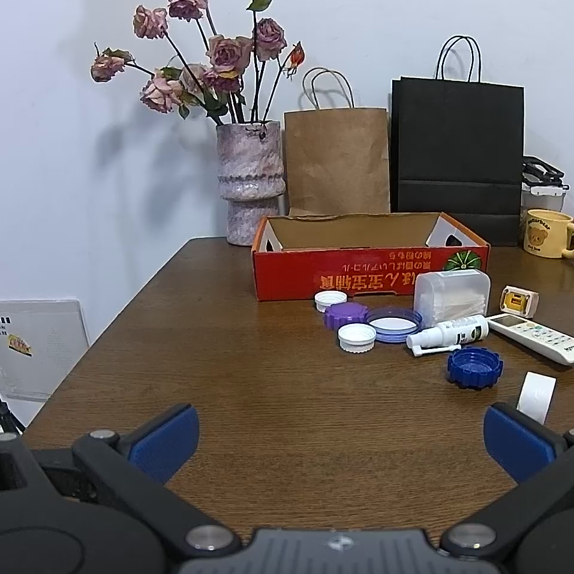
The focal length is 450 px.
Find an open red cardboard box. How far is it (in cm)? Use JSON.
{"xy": [345, 272], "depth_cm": 60.4}
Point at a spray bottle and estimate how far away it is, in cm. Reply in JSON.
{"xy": [450, 333], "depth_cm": 47.3}
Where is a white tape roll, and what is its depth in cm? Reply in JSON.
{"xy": [537, 397], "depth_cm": 33.2}
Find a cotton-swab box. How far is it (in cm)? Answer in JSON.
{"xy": [451, 295], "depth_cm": 50.8}
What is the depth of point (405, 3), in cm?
79.1
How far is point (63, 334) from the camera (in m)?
1.041
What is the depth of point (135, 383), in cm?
41.7
